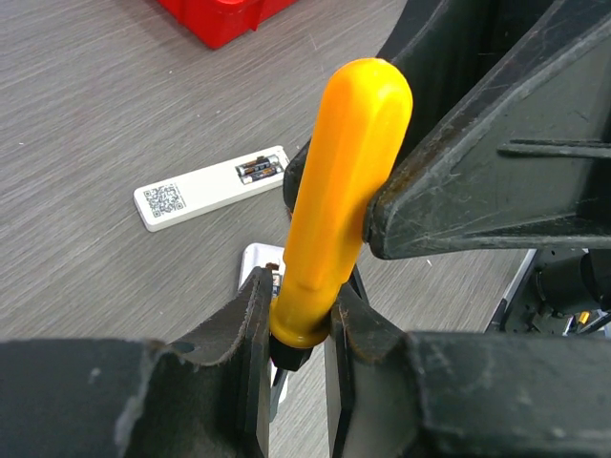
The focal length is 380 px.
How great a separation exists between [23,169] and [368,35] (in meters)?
0.45

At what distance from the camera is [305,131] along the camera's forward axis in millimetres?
420

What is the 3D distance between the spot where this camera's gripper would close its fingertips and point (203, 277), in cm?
19.5

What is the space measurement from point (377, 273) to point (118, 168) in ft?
0.87

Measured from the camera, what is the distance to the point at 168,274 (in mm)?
314

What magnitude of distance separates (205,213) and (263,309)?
255 millimetres

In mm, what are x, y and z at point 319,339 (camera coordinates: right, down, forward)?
(4, 31, 107)

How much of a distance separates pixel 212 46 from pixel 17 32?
0.18m

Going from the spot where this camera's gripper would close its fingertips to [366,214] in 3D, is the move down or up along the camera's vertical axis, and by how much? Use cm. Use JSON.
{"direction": "up", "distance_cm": 2.2}

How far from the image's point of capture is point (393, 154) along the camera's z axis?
0.257 ft

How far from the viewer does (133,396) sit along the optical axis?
0.03m

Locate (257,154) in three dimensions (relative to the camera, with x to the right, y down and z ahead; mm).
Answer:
(-48, -75, 365)

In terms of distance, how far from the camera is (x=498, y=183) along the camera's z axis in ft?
0.28

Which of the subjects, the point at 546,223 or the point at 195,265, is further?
the point at 195,265

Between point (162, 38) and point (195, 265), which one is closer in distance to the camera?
point (195, 265)

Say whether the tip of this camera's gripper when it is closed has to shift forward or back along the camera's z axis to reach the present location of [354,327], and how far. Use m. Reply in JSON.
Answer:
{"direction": "back", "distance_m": 0.063}

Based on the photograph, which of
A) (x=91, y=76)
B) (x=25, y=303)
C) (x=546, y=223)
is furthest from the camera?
(x=91, y=76)

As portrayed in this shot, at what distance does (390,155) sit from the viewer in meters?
0.08

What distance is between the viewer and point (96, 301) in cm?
28.8

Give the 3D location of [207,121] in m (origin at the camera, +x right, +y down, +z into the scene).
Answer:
(-0.100, -0.111, 0.380)

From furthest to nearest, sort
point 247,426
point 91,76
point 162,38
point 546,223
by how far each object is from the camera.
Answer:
1. point 162,38
2. point 91,76
3. point 546,223
4. point 247,426

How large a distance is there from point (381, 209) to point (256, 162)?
29.9cm

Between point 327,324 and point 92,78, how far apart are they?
1.204 feet

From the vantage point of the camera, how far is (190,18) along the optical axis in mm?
389

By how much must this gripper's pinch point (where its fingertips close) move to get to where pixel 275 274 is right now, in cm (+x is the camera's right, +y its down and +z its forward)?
(-2.4, 2.0, 18.2)

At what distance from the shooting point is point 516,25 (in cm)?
11.9

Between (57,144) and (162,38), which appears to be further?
(162,38)
